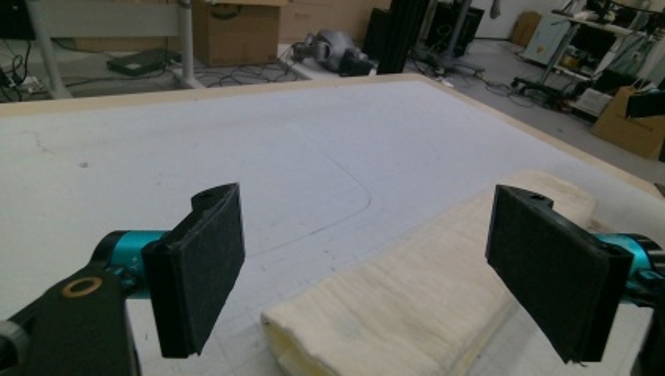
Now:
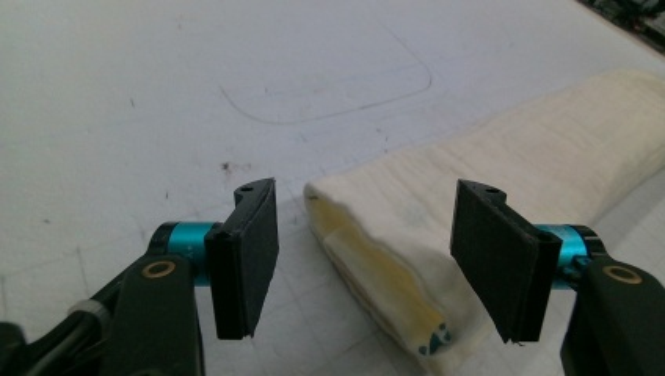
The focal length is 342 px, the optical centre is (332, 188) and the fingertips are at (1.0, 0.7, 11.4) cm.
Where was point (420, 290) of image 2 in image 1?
out of view
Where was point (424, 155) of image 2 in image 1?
[358, 273]
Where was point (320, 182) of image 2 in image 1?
[271, 311]
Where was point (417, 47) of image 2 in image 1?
[357, 171]
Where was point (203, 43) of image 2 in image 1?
[178, 194]
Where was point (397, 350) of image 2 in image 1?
out of view
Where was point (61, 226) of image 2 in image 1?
out of view
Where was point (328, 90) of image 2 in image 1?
[283, 221]
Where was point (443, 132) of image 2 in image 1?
[381, 244]
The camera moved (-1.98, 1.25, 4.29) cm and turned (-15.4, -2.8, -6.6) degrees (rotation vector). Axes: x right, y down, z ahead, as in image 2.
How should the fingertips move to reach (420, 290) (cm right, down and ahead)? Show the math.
Match in image 1: out of view, so can't triangulate
Estimated depth ≈ 8.7 cm
Right of the camera = (x - centre x) * depth / focal length = (420 - 332) * 8.7 / 342 = 2.2 cm
Down from the camera = (y - centre y) * depth / focal length = (290 - 188) * 8.7 / 342 = 2.6 cm
Offset = (right, down, depth) - fingertips = (2.2, 2.6, 8.7) - (1.0, 0.7, 11.4) = (1.2, 1.9, -2.7) cm
If I closed now, would that point be between the fingertips? maybe
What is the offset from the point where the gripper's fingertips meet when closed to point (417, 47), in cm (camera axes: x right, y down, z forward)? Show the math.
Match in image 1: (357, 171)
Lens distortion: small
Without the rotation = (357, 171) rotated by (15.4, 2.8, 6.6) degrees = (383, 79)
Shift in x = 383 - 417 = -34 px
Pixels from centre = 383 - 332 = 51 px
Depth = (focal length * move right - pixels from centre * move ahead) / shift = (342 * (-1.98) - 51 * 4.29) / (-34) = (-677.16 - 218.79) / (-34) = -895.95 / (-34) = 26.4 cm
Right of the camera = (x - centre x) * depth / focal length = (417 - 332) * 26.4 / 342 = 6.6 cm
Down from the camera = (y - centre y) * depth / focal length = (47 - 188) * 26.4 / 342 = -10.9 cm
Offset = (right, down, depth) - fingertips = (6.6, -10.9, 26.4) - (1.0, 0.7, 11.4) = (5.6, -11.6, 15.0) cm
If I closed now, would that point be between the fingertips? no
